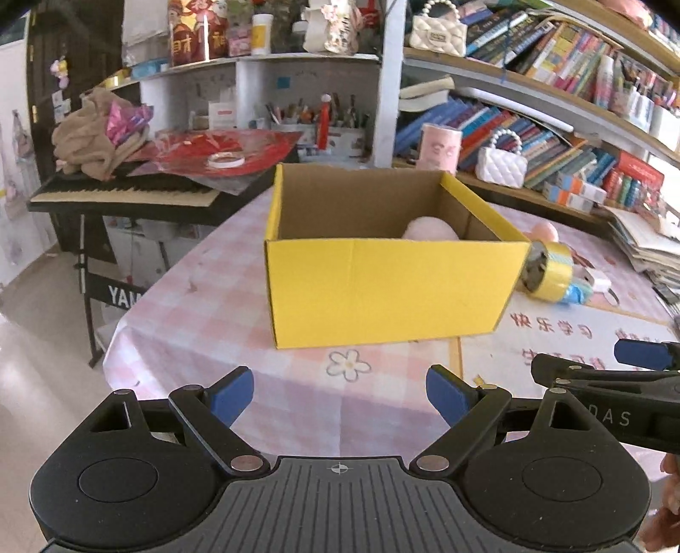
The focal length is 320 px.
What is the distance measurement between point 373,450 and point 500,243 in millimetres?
237

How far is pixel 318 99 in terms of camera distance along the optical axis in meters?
0.89

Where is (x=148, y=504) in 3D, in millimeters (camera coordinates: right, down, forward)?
(-36, 39, 41)

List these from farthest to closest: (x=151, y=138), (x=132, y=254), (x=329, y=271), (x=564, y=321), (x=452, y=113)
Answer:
1. (x=132, y=254)
2. (x=151, y=138)
3. (x=452, y=113)
4. (x=564, y=321)
5. (x=329, y=271)

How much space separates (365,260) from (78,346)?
157.2 cm

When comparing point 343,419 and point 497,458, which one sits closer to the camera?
point 497,458

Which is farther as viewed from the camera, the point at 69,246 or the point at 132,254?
the point at 69,246

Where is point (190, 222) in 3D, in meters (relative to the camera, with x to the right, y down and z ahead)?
(-0.296, -0.139, 0.562)

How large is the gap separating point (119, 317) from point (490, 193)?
4.415ft

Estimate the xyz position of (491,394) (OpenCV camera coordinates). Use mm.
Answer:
(48, 32, 90)

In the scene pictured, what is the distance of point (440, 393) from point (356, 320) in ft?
0.54

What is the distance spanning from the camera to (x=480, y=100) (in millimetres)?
625

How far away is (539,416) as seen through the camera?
7.1 cm

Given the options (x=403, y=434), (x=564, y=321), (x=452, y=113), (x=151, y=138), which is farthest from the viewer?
(x=151, y=138)

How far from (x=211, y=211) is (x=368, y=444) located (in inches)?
18.64

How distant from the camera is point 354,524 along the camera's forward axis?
44 mm

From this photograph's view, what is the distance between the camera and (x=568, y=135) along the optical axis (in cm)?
60.7

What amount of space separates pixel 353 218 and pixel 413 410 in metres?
0.29

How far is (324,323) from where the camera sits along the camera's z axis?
0.927ft

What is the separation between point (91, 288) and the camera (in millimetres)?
969

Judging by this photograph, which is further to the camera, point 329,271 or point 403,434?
point 403,434

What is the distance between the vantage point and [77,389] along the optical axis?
37.85 inches

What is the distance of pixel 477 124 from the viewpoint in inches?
26.03
